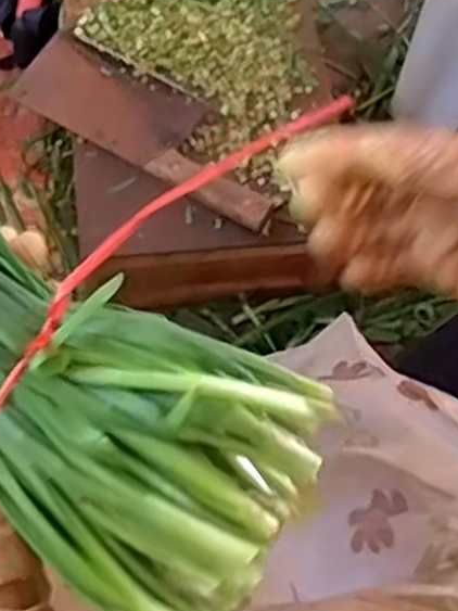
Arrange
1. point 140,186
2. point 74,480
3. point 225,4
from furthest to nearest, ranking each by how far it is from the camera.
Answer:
1. point 225,4
2. point 140,186
3. point 74,480

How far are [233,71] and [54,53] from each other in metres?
0.184

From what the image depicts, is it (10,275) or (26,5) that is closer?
(10,275)

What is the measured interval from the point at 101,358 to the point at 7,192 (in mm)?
633

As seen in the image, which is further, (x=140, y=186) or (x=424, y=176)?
(x=140, y=186)

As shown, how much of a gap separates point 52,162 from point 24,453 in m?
0.649

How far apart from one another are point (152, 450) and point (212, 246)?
464 mm

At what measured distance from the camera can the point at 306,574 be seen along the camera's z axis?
0.593 m

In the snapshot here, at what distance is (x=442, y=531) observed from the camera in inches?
18.90

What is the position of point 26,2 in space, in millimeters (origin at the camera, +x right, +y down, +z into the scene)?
(-235, -353, 884)

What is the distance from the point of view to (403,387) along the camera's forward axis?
56.9 cm

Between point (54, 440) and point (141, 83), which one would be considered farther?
point (141, 83)

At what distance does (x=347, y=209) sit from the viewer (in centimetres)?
38.8

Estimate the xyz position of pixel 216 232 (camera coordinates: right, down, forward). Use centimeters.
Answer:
(-1.2, -6.7, 73.1)

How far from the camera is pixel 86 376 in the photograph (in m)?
0.278

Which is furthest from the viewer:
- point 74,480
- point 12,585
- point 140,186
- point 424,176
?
point 140,186

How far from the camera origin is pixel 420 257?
40.2 cm

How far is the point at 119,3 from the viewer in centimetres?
81.0

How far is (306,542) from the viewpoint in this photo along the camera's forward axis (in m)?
0.592

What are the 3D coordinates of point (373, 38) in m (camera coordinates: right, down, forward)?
(0.183, -0.339, 1.003)

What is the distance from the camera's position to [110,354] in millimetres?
278

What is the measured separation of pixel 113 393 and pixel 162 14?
624mm

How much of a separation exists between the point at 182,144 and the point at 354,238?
15.72 inches
